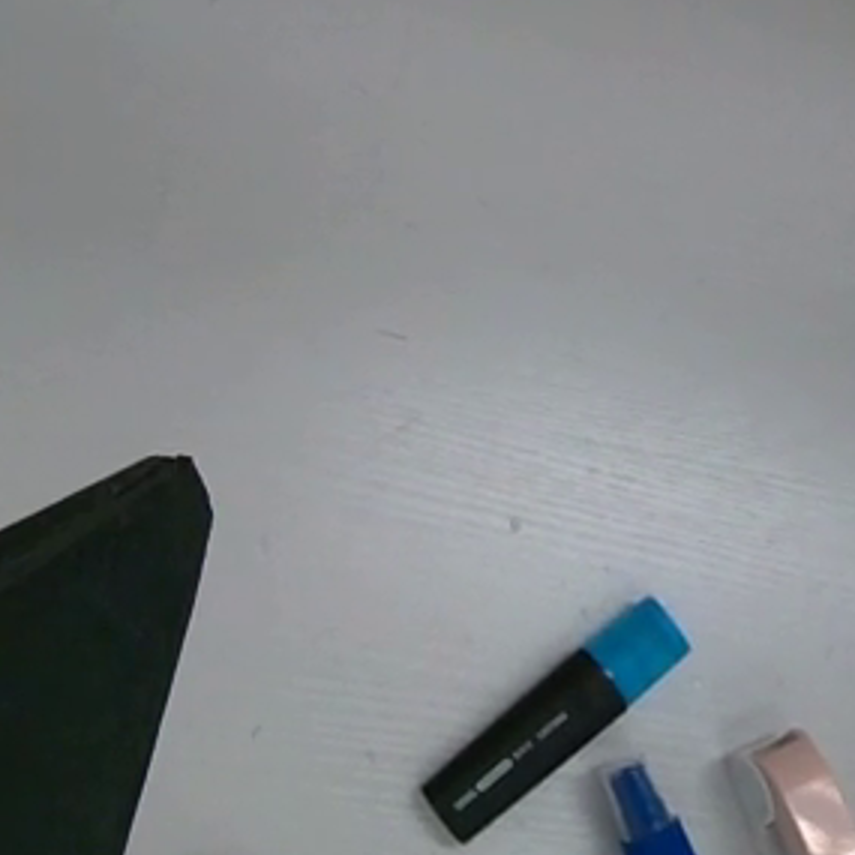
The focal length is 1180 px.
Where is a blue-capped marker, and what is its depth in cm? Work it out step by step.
Position in the image: (628, 658)
Edges: (438, 816), (673, 621)
Size in the image = sqrt((673 - 438)^2 + (816 - 621)^2) = 305 px
Physical size ≈ 10.4 cm
Depth = focal length * physical size / size in the image = 1180 * 10.4 / 305 = 40.2 cm
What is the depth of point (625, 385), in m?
0.459
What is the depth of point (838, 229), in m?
0.510
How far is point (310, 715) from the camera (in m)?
0.391
